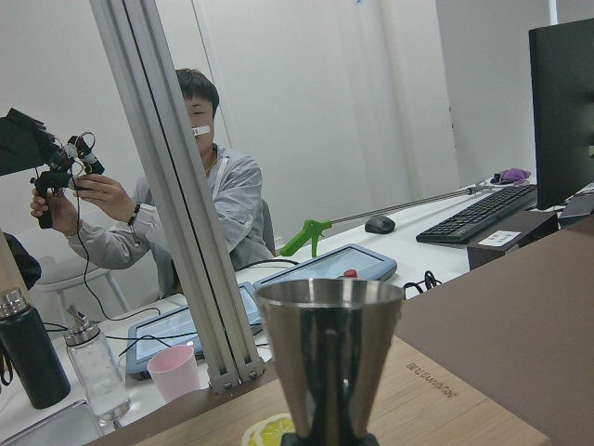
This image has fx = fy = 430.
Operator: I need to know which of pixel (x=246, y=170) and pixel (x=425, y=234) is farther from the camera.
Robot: pixel (x=246, y=170)
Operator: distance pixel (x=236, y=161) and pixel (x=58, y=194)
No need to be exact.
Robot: 0.5 metres
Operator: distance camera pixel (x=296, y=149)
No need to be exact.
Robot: 2.6 metres
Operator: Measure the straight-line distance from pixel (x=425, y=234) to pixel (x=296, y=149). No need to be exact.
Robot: 1.6 metres
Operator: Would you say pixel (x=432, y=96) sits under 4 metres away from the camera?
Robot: yes
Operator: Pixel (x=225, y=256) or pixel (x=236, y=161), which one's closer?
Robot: pixel (x=225, y=256)
